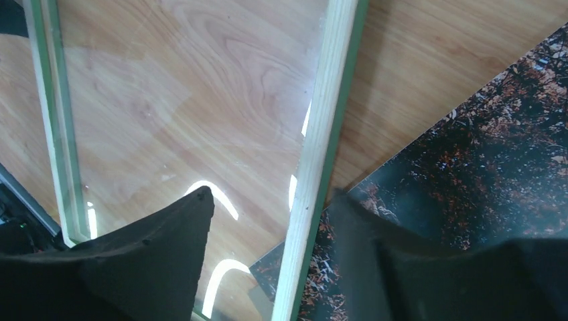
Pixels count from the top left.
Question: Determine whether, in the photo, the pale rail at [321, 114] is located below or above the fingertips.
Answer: above

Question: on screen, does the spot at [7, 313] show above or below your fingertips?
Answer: below

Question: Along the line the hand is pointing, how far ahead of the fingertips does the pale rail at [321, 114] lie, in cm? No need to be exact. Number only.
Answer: 5

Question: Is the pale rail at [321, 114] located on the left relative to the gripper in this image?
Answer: no

